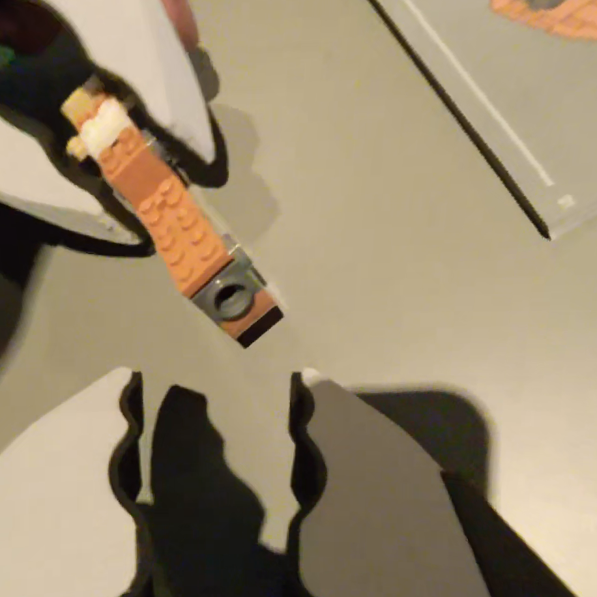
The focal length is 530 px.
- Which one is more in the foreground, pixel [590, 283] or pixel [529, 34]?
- Going with pixel [590, 283].
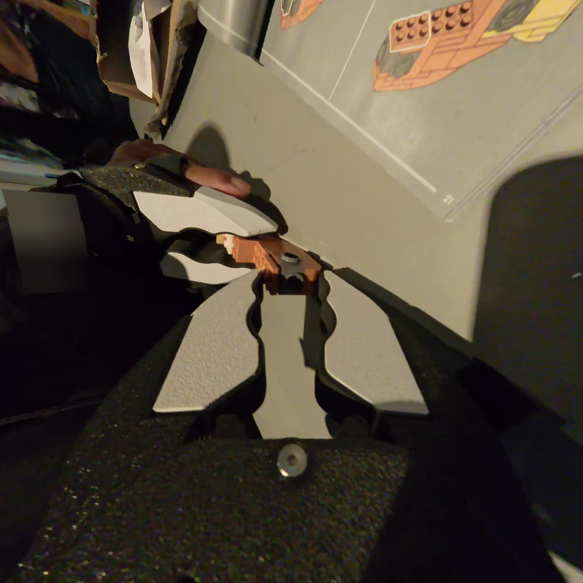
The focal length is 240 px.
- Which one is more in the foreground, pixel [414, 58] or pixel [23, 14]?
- Going with pixel [414, 58].
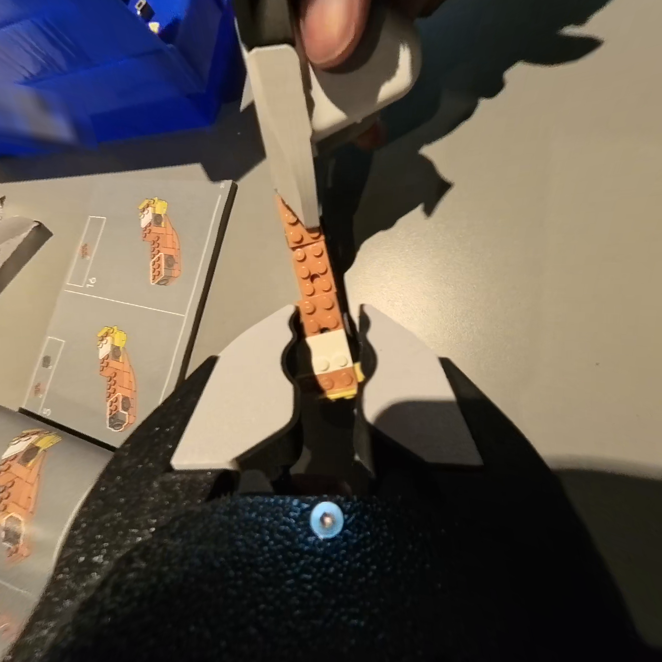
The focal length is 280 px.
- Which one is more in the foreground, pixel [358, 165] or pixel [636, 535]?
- Going with pixel [636, 535].
